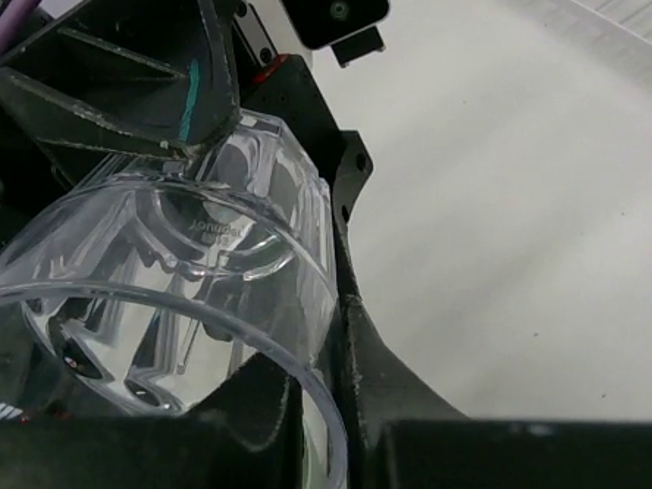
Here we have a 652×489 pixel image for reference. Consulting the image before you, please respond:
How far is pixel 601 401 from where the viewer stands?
319 millimetres

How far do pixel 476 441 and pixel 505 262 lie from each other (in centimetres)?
36.9

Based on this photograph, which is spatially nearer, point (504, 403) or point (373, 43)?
point (373, 43)

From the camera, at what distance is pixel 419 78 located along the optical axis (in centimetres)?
51.0

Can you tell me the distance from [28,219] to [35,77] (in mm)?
127

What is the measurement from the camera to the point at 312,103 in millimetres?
236

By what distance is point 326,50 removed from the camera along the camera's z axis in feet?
1.90

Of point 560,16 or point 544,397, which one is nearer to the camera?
point 544,397

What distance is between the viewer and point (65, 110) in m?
0.13

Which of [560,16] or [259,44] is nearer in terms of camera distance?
[259,44]

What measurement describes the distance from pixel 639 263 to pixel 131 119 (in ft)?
1.08

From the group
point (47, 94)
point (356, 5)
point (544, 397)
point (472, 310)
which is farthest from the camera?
point (472, 310)

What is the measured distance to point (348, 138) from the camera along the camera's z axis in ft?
0.80

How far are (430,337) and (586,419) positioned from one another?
103 mm

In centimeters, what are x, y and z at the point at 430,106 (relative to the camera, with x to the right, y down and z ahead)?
(9.0, -11.8, 48.6)

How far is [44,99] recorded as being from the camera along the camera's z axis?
137mm

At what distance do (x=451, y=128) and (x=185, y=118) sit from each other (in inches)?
14.84

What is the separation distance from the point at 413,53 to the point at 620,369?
1.099ft

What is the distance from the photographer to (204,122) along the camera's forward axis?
116 mm

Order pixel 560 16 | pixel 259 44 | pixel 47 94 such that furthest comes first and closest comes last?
pixel 560 16 > pixel 259 44 > pixel 47 94

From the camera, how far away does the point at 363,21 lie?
0.804ft

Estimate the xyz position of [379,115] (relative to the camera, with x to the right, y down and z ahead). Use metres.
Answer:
(0.047, -0.114, 0.503)

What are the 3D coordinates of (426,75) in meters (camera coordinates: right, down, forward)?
(0.090, -0.151, 0.508)
